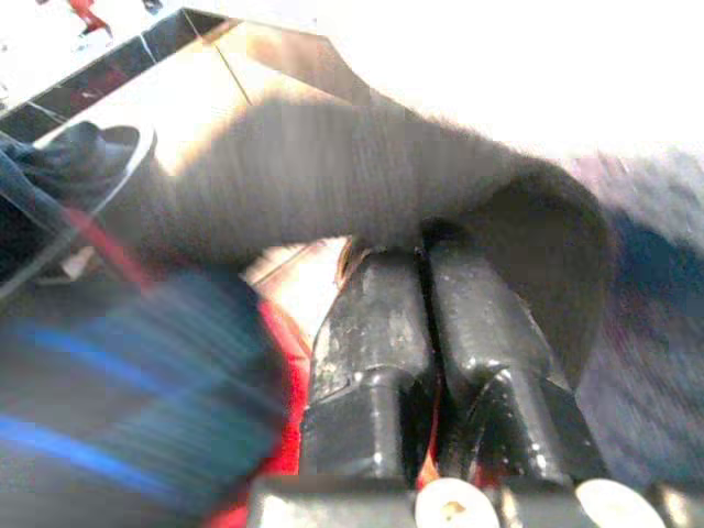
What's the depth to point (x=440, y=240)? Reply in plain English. The distance from the camera to point (x=440, y=240) is 73mm.
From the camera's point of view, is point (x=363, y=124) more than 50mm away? Yes.
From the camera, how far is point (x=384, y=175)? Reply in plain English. The photo places point (x=384, y=175) at a depth of 70mm.
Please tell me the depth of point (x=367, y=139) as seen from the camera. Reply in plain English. In camera coordinates, point (x=367, y=139) has a depth of 72mm.
